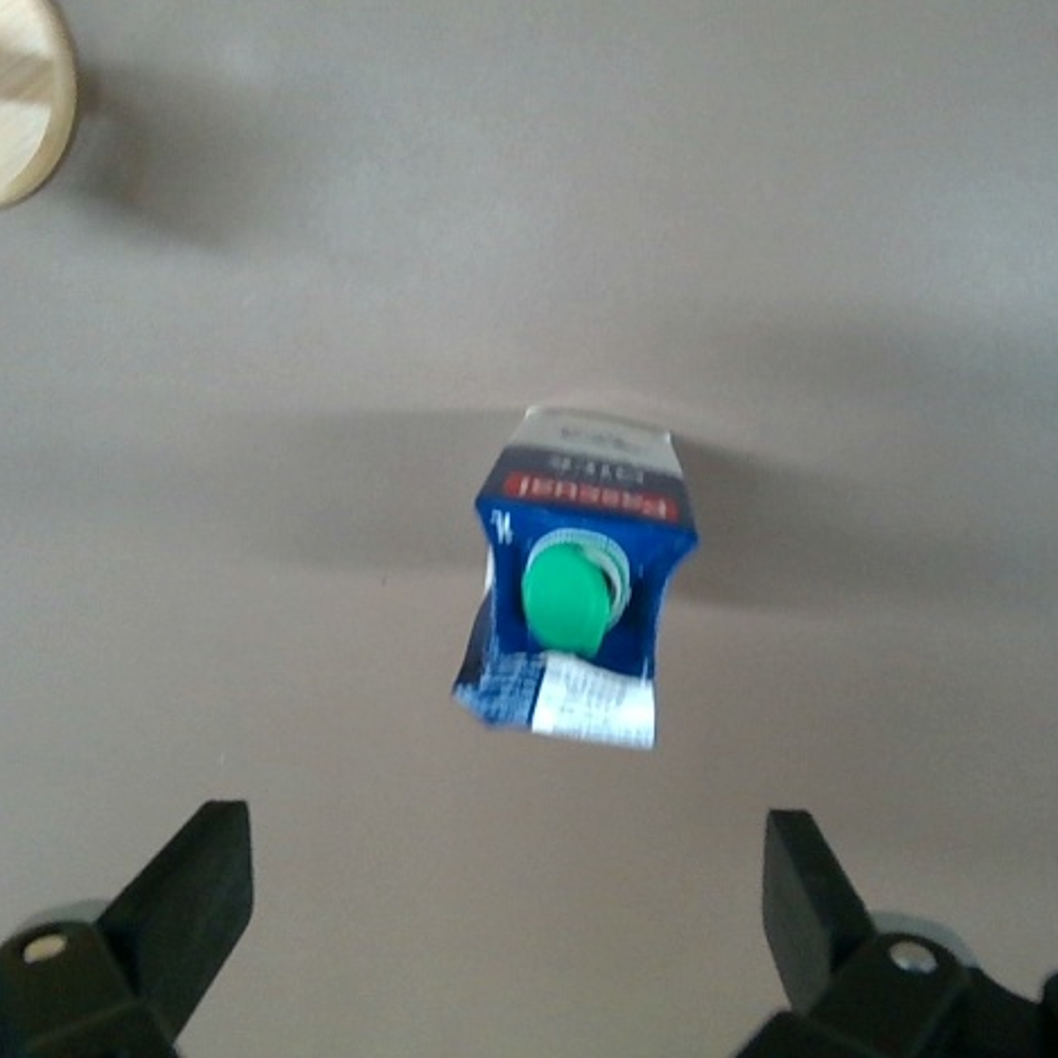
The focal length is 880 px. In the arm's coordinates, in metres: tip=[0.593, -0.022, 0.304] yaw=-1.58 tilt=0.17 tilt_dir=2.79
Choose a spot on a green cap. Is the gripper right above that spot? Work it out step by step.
Green cap: at (567, 601)
Going straight down, the gripper lands at: (548, 650)
Offset right in the image ≈ 0.006 m
Offset up in the image ≈ 0.016 m
Image right, in the arm's axes = (cos(yaw), sin(yaw)) = (cos(-1.58), sin(-1.58)) = (-0.009, -1.000)
Image up, in the arm's axes = (-sin(yaw), cos(yaw)) = (1.000, -0.009)
Move = offset right * image right + offset up * image up = 0.006 * (-0.009, -1.000) + 0.016 * (1.000, -0.009) = (0.016, -0.006) m
Target = tip + move = (0.593, -0.022) + (0.016, -0.006) = (0.609, -0.028) m
Distance to move = sqrt(0.016^2 + (-0.006)^2) = 0.017 m
Lined up (within 0.02 m)? 0.017 < 0.02, so yes
